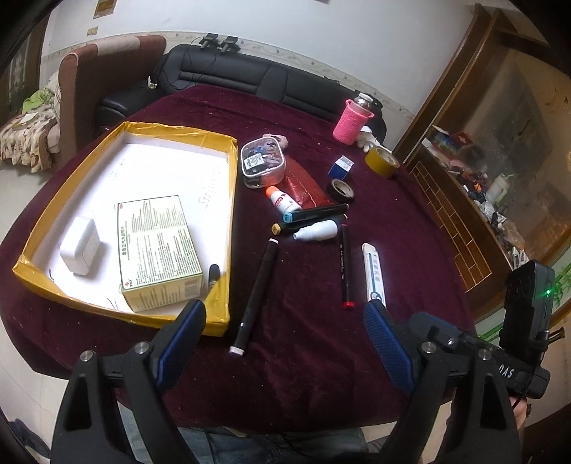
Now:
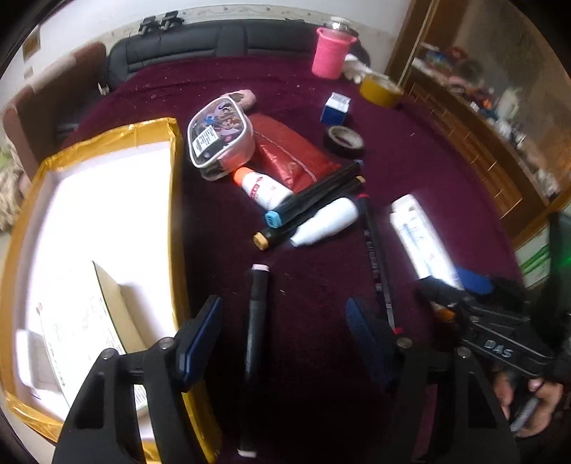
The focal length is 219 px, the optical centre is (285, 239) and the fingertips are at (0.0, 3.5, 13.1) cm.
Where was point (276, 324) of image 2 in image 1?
[275, 277]
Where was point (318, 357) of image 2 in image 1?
[297, 306]
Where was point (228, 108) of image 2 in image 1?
[273, 146]
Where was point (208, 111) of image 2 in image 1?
[259, 143]
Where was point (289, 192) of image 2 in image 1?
[299, 207]
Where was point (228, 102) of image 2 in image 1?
[273, 142]
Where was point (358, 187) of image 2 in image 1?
[343, 219]
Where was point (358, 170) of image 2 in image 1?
[345, 209]
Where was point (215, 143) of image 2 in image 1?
[261, 165]
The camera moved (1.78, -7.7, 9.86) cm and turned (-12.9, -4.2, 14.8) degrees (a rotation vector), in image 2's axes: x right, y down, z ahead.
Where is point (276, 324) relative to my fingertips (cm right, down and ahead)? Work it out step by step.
In image 1: (275, 277)
Lens distortion: small
Corrected for the turn = (275, 277) rotated by (12.9, 4.2, -14.8) degrees = (295, 227)
Shift in y = 227 - 324 = -97 px
Pixels from centre = 227 - 239 = -12 px
Depth = (focal length * move down - pixels from centre * move ahead) / shift = (219 * (-7.7) - (-12) * 9.86) / (-97) = (-1686.3 - (-118.32)) / (-97) = -1567.98 / (-97) = 16.2 cm
Right of the camera ≈ -0.6 cm
Down from the camera ≈ 6.6 cm
From the fingertips = (right, down, depth) - fingertips = (-0.6, 6.6, 16.2) - (0.0, 3.5, 13.1) = (-0.6, 3.1, 3.1) cm
If I closed now, would that point be between the fingertips? no
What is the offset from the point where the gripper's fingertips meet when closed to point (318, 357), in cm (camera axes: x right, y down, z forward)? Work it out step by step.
In image 1: (297, 306)
Lens distortion: too large to triangulate
Depth by eye ≈ 14.7 cm
Right of the camera ≈ 2.5 cm
Down from the camera ≈ 8.9 cm
From the fingertips = (right, down, depth) - fingertips = (2.5, 8.9, 14.7) - (0.0, 3.5, 13.1) = (2.5, 5.4, 1.6) cm
If I closed now, would that point be between the fingertips? no
